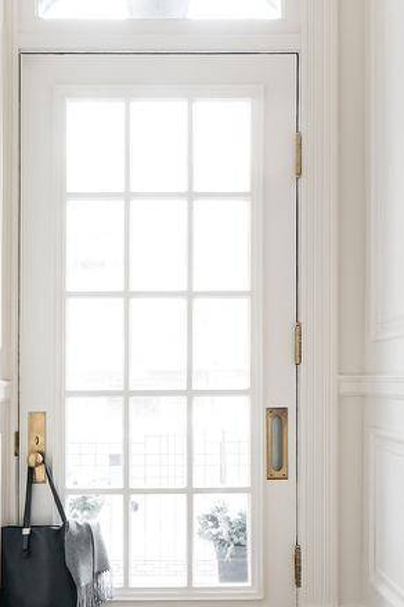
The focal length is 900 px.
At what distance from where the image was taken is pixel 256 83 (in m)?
2.92

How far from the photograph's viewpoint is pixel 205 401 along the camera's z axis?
2.91 metres

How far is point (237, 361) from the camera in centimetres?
292

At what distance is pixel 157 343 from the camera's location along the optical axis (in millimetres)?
2910

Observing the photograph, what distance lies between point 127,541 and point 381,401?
0.92m

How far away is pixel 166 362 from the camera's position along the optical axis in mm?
2906

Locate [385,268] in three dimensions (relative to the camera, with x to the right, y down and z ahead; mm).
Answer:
(541, -103, 2680)

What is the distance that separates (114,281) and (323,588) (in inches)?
46.3

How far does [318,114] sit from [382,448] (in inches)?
42.3

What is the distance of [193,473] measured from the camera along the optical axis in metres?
2.90

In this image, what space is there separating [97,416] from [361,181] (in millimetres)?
1141

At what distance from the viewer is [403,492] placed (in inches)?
97.9

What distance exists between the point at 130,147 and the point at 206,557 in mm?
1344

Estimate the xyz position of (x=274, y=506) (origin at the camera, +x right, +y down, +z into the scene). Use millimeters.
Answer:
(232, 650, 2910)

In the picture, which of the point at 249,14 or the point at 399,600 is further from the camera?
the point at 249,14

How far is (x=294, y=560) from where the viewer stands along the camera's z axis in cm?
289

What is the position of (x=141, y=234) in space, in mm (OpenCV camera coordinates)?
(-195, -224, 2912)

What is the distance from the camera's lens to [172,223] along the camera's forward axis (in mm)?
2918

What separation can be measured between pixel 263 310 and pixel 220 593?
2.99 ft
